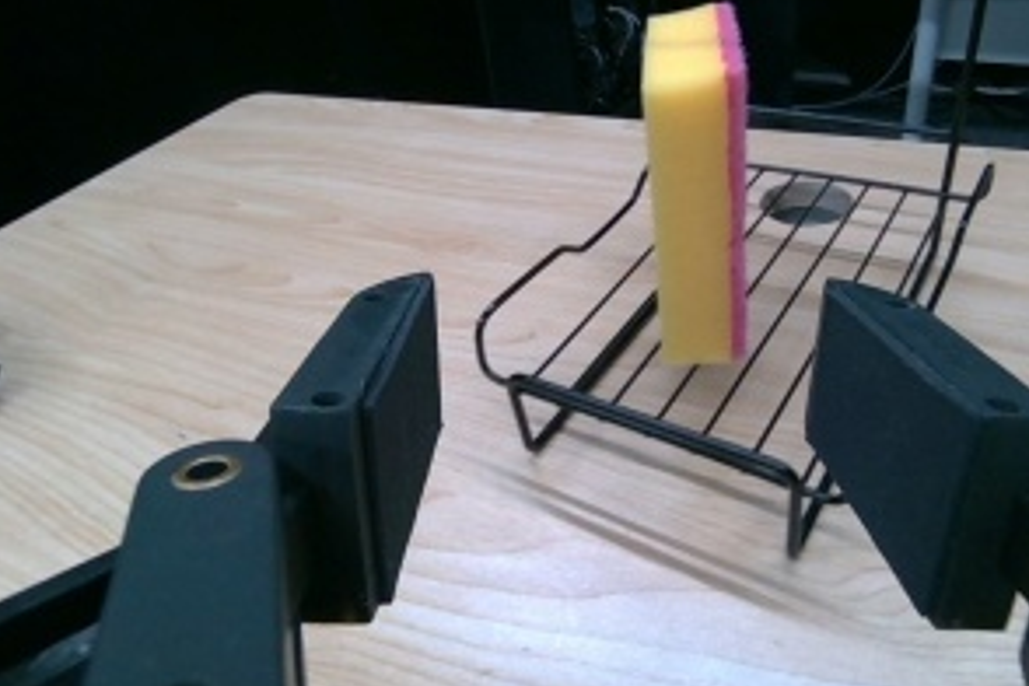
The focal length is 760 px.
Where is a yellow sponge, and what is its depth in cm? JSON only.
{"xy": [694, 71], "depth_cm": 21.8}
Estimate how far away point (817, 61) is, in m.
1.959
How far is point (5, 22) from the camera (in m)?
0.933
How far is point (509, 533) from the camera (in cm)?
27.5
